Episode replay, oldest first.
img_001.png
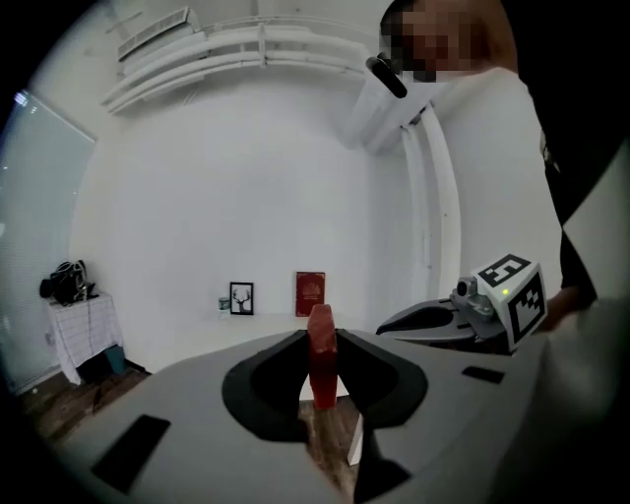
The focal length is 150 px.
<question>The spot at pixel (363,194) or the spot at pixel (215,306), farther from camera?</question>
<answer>The spot at pixel (363,194).</answer>
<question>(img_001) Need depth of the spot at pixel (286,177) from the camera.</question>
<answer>Around 934 mm.</answer>
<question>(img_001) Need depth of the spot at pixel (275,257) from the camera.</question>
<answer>Around 906 mm.</answer>
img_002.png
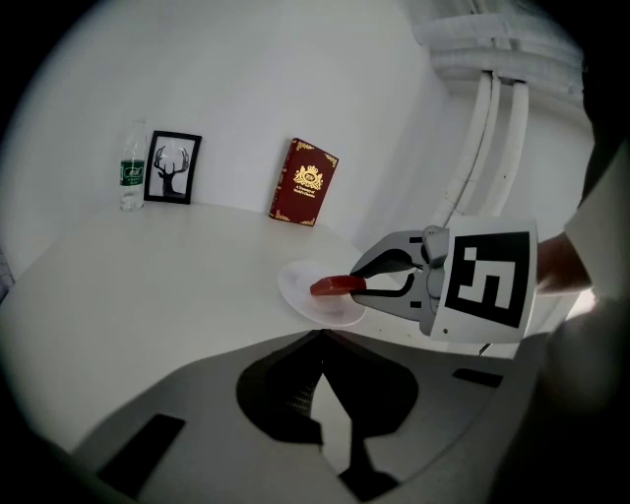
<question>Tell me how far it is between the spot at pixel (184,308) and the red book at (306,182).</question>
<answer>Around 481 mm.</answer>
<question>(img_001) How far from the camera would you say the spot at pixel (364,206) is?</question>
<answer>Around 1010 mm.</answer>
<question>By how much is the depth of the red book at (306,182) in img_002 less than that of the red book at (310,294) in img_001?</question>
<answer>404 mm.</answer>
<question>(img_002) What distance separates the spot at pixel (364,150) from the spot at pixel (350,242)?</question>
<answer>Around 469 mm.</answer>
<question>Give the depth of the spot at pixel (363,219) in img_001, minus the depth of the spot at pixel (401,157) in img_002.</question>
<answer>363 mm.</answer>
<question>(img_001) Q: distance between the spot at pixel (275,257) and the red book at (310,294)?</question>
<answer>Around 318 mm.</answer>
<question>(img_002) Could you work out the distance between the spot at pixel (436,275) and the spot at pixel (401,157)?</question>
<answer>Around 828 mm.</answer>
